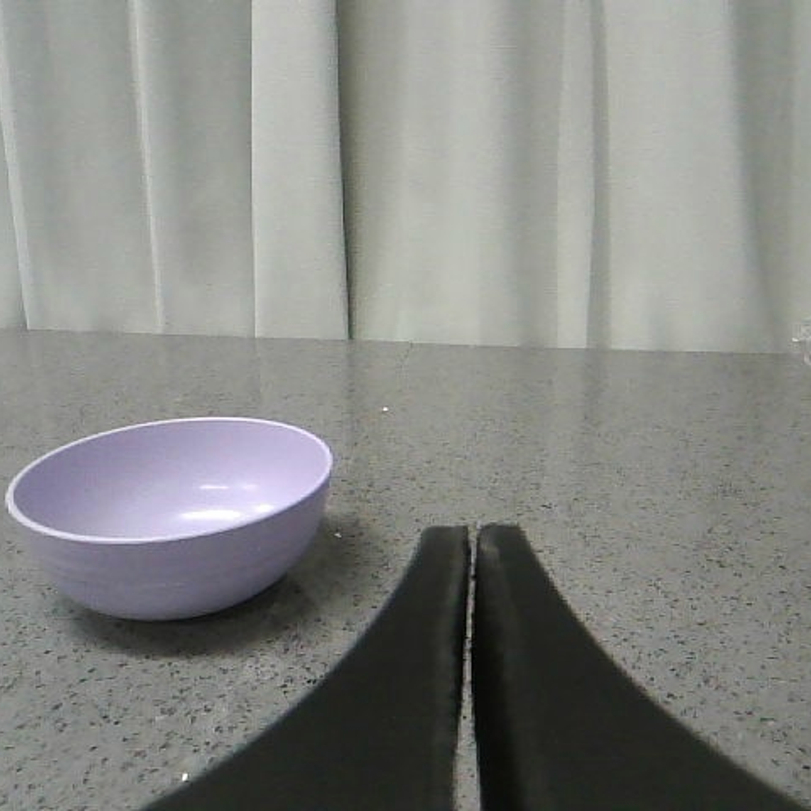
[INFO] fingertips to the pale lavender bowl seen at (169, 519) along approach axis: 0.261 m
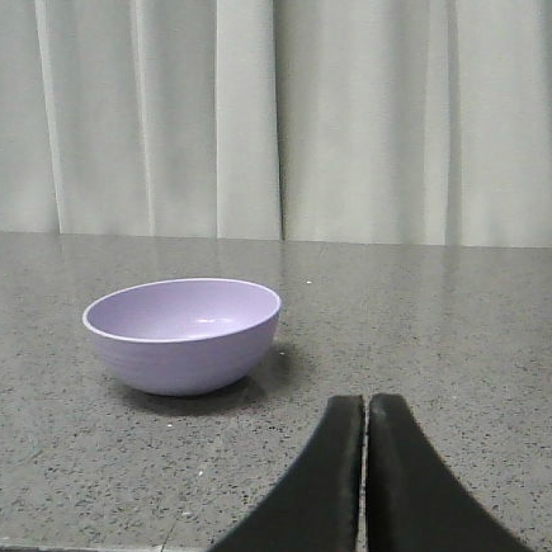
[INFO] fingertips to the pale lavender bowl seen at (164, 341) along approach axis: 0.248 m
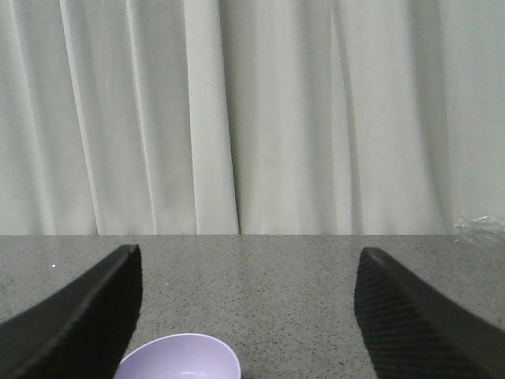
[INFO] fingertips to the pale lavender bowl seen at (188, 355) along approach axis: 0.242 m
